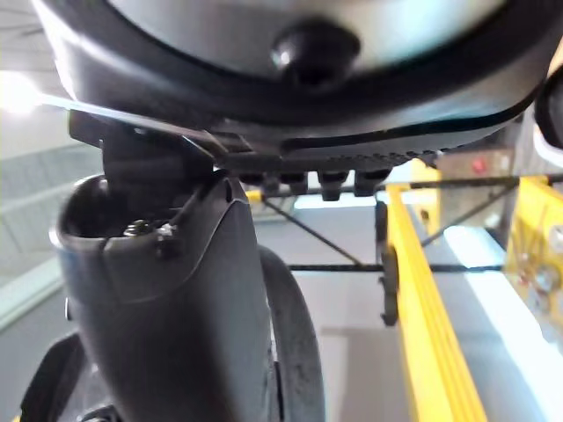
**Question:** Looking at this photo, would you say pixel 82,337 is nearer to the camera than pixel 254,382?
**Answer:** Yes.

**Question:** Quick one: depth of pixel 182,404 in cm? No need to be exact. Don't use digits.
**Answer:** Seven centimetres.

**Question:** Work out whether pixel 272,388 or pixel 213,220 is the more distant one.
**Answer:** Pixel 272,388.

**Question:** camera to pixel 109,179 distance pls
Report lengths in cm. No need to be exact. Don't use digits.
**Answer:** Seven centimetres.

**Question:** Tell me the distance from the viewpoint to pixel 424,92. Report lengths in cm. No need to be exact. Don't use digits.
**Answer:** Five centimetres.

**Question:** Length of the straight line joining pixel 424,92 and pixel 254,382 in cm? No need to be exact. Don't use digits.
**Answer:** Nine centimetres.

